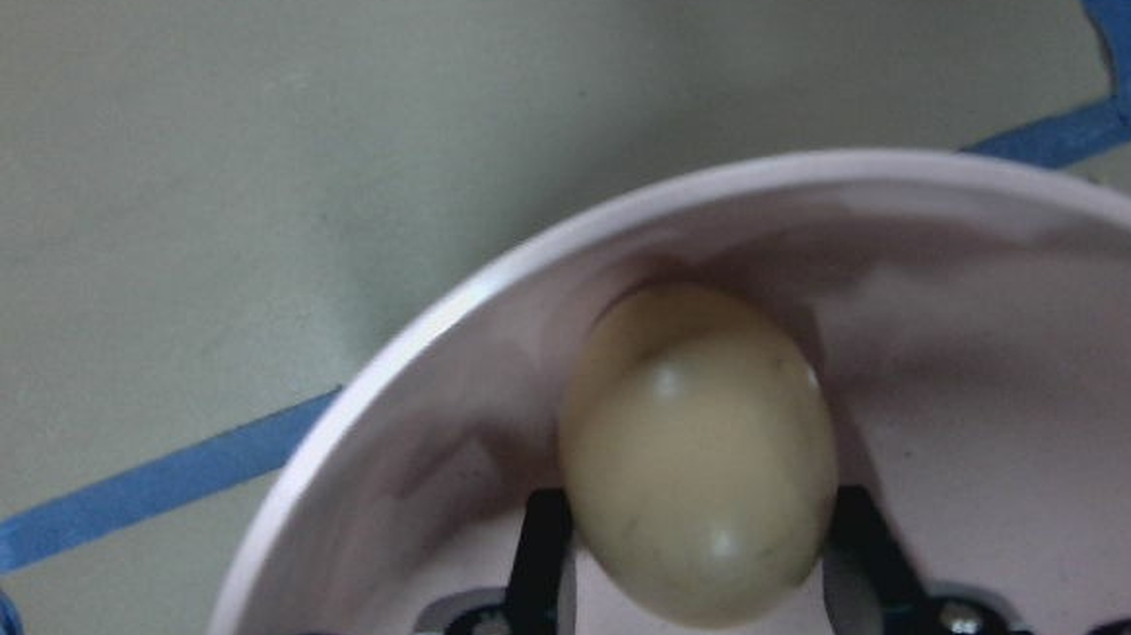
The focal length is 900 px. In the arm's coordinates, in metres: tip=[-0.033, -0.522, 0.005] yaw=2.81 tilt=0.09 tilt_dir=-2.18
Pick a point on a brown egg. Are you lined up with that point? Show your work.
Brown egg: at (700, 455)
Where the gripper would land: (697, 545)
Gap right in the image: about -0.001 m
Gap up in the image: about 0.023 m
Image right, in the arm's axes = (cos(yaw), sin(yaw)) = (cos(2.81), sin(2.81)) = (-0.946, 0.326)
Image up, in the arm's axes = (-sin(yaw), cos(yaw)) = (-0.326, -0.946)
Move = gap right * image right + gap up * image up = -0.001 * (-0.946, 0.326) + 0.023 * (-0.326, -0.946) = (-0.007, -0.022) m
New position = tip + move = (-0.033, -0.522) + (-0.007, -0.022) = (-0.040, -0.544) m
Distance to move = sqrt((-0.007)^2 + (-0.022)^2) = 0.023 m
Lined up (within 0.02 m)? 0.023 >= 0.02, so no
